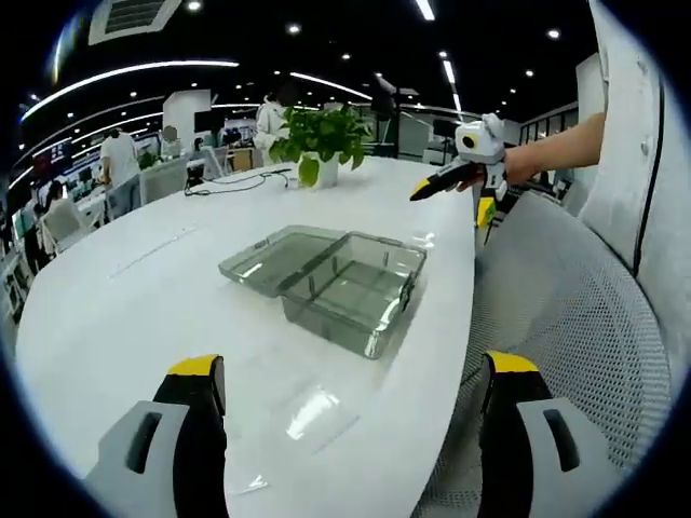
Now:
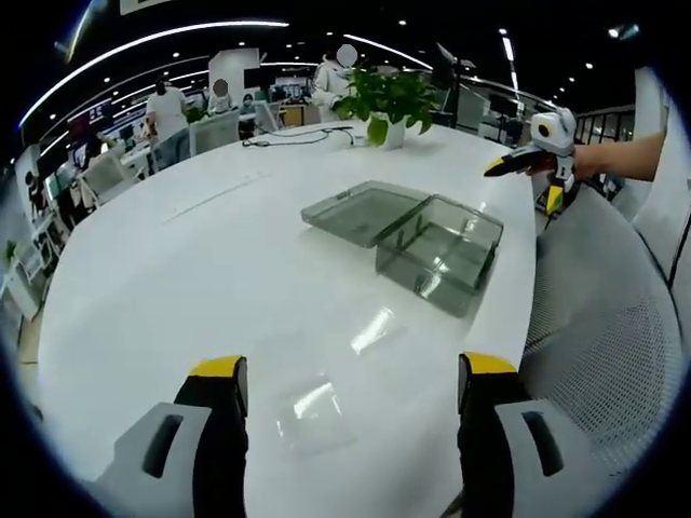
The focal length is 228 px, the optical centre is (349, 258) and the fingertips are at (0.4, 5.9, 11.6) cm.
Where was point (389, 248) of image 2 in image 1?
[299, 297]
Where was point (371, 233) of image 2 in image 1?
[276, 284]
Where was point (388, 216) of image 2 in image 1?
[297, 262]
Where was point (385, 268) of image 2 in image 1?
[298, 316]
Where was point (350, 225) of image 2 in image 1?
[262, 275]
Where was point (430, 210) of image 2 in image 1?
[348, 249]
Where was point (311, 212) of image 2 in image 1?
[228, 265]
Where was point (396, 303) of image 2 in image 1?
[309, 351]
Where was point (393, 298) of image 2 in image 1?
[305, 346]
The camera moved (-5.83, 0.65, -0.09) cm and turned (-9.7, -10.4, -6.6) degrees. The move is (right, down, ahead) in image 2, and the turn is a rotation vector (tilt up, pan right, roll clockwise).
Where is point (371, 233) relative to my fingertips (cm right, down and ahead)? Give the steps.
Same point in image 1: (276, 284)
Lens distortion: small
Without the rotation = (276, 284) rotated by (9.7, 10.4, 6.6) degrees = (319, 239)
Parallax in x = 319 - 371 = -52 px
Pixels from centre = 319 - 349 = -30 px
Depth = (focal length × move right - pixels from centre × move ahead) / parallax = (228 × (-5.83) - (-30) × (-0.09)) / (-52) = (-1329.24 - 2.7) / (-52) = -1331.94 / (-52) = 25.6 cm
Right of the camera = (x - centre x) × depth / focal length = (371 - 349) × 25.6 / 228 = 2.5 cm
Down from the camera = (y - centre y) × depth / focal length = (233 - 258) × 25.6 / 228 = -2.8 cm
From the fingertips = (right, down, depth) - fingertips = (2.5, -2.8, 25.6) - (0.4, 5.9, 11.6) = (2.1, -8.7, 14.0) cm
Would the fingertips close on that exact spot? no
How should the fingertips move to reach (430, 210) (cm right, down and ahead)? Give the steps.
Same point in image 1: (348, 249)
Lens distortion: too large to triangulate
Estimated depth ≈ 31.8 cm
Right of the camera ≈ 11.9 cm
Down from the camera ≈ -7.0 cm
From the fingertips = (right, down, depth) - fingertips = (11.9, -7.0, 31.8) - (0.4, 5.9, 11.6) = (11.5, -12.9, 20.2) cm
Would the fingertips close on that exact spot? no
